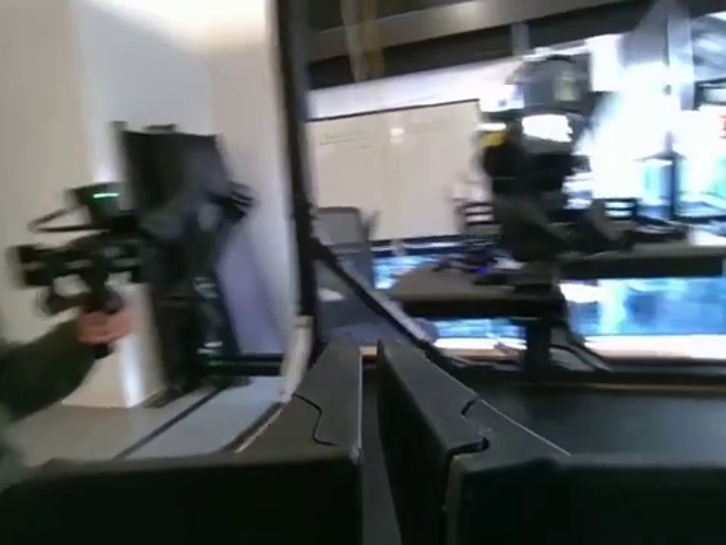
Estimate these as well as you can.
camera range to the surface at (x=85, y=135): 2.6 m.
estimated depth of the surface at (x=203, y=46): 3.4 m.
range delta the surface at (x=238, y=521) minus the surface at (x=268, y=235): -3.4 m.
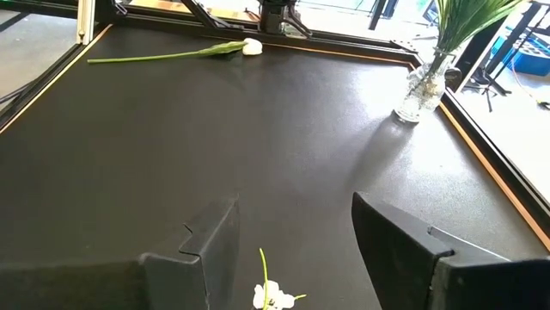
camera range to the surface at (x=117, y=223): 0.3 m.
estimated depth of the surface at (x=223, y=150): 0.4 m.
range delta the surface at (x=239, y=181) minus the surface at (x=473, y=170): -0.1 m.
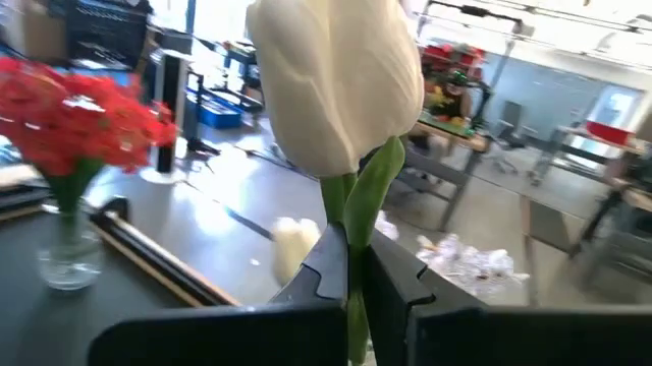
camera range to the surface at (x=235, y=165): 3.2 m.
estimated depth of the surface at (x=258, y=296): 1.8 m.
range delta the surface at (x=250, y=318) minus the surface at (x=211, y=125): -3.9 m.
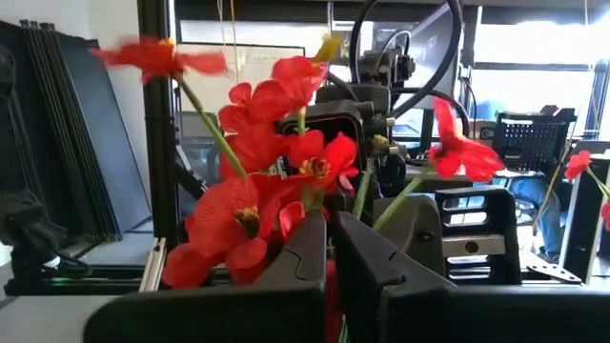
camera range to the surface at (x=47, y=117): 2.3 m.
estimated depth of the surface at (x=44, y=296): 0.5 m.
